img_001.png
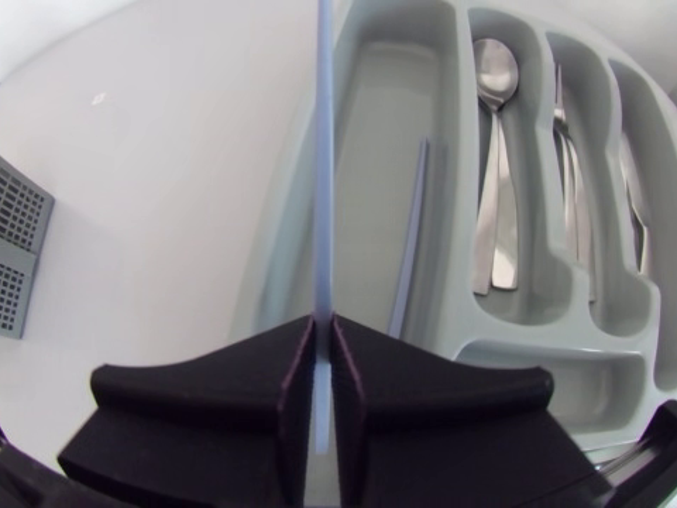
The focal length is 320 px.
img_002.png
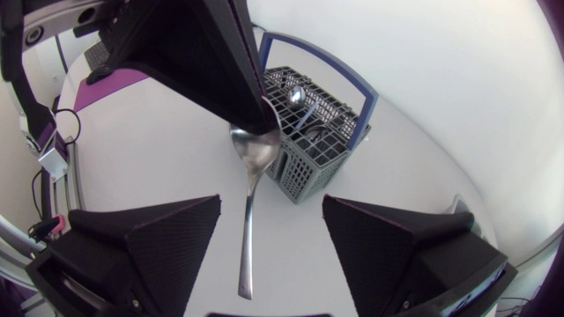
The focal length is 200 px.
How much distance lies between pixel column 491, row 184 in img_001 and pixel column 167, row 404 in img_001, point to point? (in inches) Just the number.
8
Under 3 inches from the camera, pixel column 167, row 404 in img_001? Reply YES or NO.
YES
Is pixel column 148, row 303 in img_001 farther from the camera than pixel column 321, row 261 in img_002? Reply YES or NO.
NO
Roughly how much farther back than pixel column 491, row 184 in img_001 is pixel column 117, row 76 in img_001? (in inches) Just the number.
3
